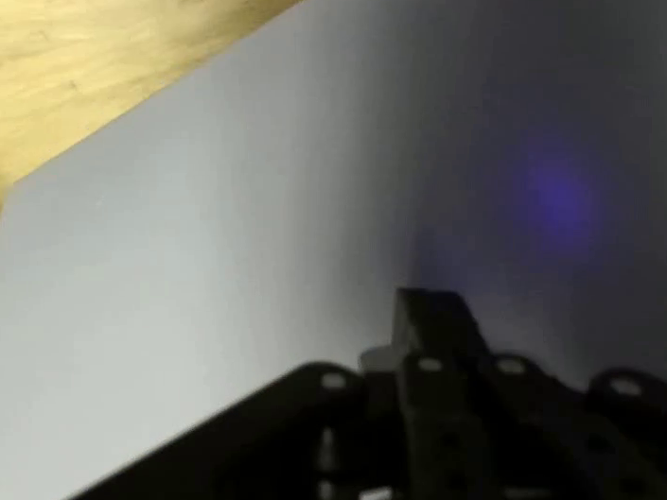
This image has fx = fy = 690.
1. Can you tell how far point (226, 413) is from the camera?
11 cm
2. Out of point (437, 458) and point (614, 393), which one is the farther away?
point (614, 393)
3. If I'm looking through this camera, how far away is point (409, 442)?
10 cm
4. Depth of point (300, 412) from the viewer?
11 cm
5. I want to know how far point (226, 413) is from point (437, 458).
4 cm
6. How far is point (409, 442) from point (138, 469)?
4 cm
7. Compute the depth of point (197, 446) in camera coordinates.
10 cm
